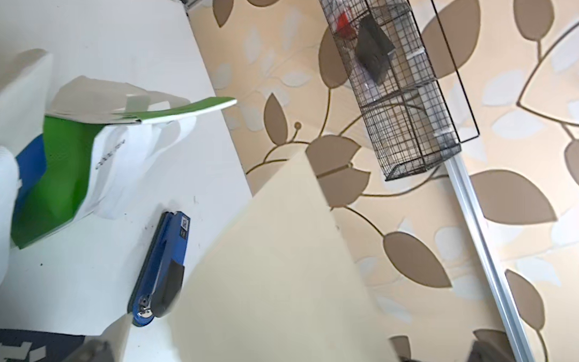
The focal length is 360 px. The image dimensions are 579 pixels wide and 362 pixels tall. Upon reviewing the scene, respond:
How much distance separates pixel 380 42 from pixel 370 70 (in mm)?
86

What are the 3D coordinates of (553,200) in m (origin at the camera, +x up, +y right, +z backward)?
(-0.030, 0.451, -0.615)

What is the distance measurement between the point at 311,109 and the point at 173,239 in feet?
1.305

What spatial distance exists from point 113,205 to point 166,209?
0.796 ft

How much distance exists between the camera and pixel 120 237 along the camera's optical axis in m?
0.503

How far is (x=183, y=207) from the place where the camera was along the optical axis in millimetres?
618

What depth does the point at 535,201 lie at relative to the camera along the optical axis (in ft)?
2.056

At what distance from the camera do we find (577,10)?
541mm

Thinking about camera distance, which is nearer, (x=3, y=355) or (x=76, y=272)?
(x=3, y=355)

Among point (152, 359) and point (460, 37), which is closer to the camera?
point (152, 359)

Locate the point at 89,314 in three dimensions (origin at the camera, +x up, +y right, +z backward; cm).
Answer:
(-14.9, -24.0, -44.3)

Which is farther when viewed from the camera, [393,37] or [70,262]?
[393,37]

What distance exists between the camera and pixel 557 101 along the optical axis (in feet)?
1.903

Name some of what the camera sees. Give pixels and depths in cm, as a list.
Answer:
- blue stapler (161, 269): 50.1 cm

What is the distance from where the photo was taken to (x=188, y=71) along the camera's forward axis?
0.729 meters

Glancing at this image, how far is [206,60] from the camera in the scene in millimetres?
852

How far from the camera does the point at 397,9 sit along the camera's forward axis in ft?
2.043

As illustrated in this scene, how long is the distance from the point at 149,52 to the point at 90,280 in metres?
0.390
